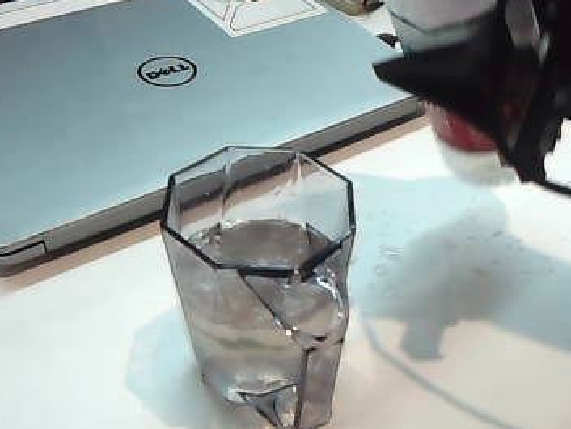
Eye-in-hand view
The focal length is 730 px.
Operator: Guess how far the mug near [262, 285] is from the lens.
A) 26.9 centimetres
B) 38.2 centimetres
Robot: A)
Operator: How much distance lies between the mug near [262, 285] and the surface at [204, 227], point to point?
A) 7.1 centimetres
B) 3.3 centimetres
C) 1.5 centimetres
Robot: A)
Operator: Not the pixel distance, the real one: how far is the surface at [196, 107] from the surface at [164, 412]?
A) 2.8 centimetres
B) 11.1 centimetres
C) 22.2 centimetres
D) 5.6 centimetres
Robot: C)
Operator: What's the straight distance from the surface at [453, 256] over to the surface at [118, 316]?
A) 57.4 centimetres
B) 99.6 centimetres
C) 33.1 centimetres
D) 19.0 centimetres
Robot: D)
Operator: Work out how far the surface at [204, 227] is from the camera's viewpoint.
A) 129.6 centimetres
B) 52.3 centimetres
C) 82.3 centimetres
D) 33.2 centimetres
Robot: D)
Operator: Of the surface at [322, 50] and the surface at [164, 412], which sits deeper in the scene?
A) the surface at [164, 412]
B) the surface at [322, 50]
Robot: B)
